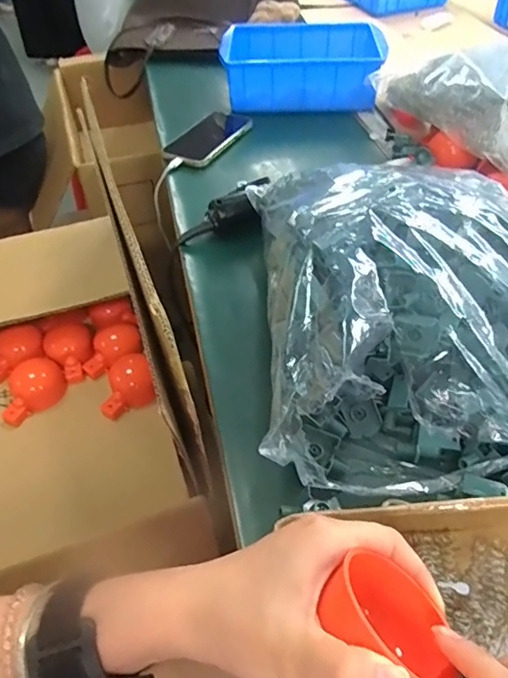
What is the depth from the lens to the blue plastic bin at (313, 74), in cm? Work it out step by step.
Opposite edges: (218, 54), (387, 53)
Real size across the line of sight ≈ 27.7 cm
Size in pixels = sqrt((387 - 218)^2 + (54 - 53)^2) = 169 px
Focal length ≈ 500 px
Distance = focal length * real size / size in pixels = 500 * 27.7 / 169 = 82.0 cm
